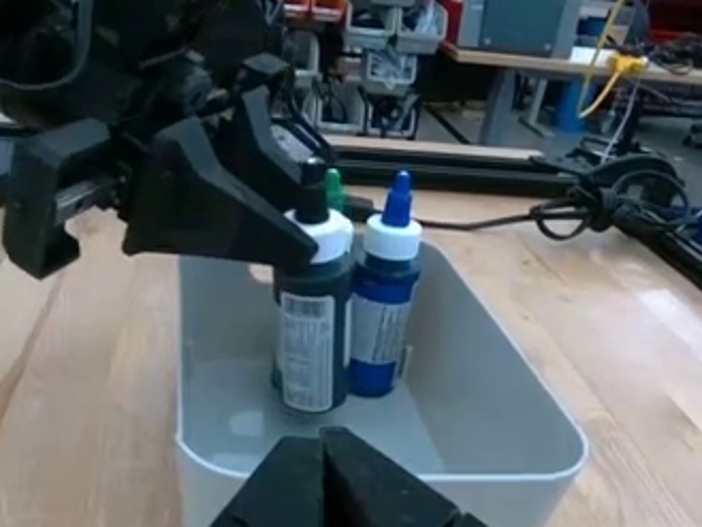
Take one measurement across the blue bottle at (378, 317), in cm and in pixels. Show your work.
Actual size ≈ 11.7 cm
Endpoints: (362, 396), (407, 175)
Apparent size = sqrt((407 - 362)^2 + (396 - 175)^2) = 226 px
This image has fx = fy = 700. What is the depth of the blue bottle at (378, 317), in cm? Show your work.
Distance from the camera = focal length * actual size / apparent size = 700 * 11.7 / 226 = 36.2 cm
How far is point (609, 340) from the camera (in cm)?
46.0
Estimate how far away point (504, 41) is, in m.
2.047
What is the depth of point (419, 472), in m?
0.327
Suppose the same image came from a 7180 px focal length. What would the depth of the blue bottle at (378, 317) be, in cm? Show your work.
Distance from the camera = focal length * actual size / apparent size = 7180 * 11.7 / 226 = 371.7 cm
